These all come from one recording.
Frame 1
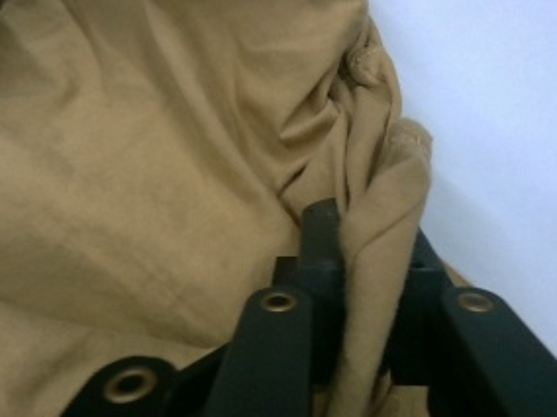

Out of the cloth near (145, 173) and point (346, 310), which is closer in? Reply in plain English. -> In the comparison between the cloth near (145, 173) and point (346, 310), the closer to the camera is point (346, 310).
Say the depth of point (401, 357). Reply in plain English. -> From the viewpoint of this photo, point (401, 357) is 0.075 m away.
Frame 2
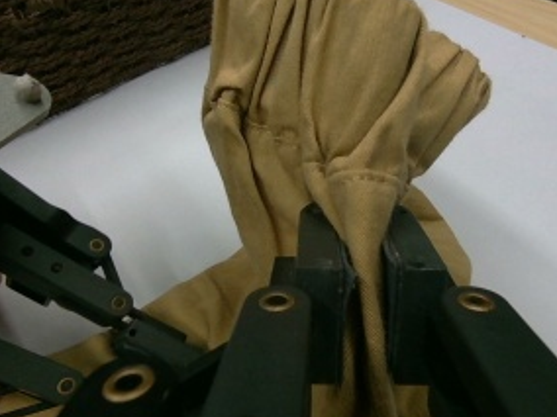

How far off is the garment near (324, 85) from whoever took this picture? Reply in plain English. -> The garment near (324, 85) is at a depth of 0.100 m.
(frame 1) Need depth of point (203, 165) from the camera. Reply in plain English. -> In camera coordinates, point (203, 165) has a depth of 0.114 m.
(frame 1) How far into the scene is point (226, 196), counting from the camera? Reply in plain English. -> The distance between the camera and point (226, 196) comes out to 0.110 m.
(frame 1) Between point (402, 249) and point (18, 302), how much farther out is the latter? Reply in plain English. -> The depth gap between point (402, 249) and the farther point (18, 302) is 0.029 m.
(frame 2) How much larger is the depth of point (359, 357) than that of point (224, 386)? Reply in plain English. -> Measured from the camera, point (359, 357) sits behind point (224, 386) by 0.032 m.
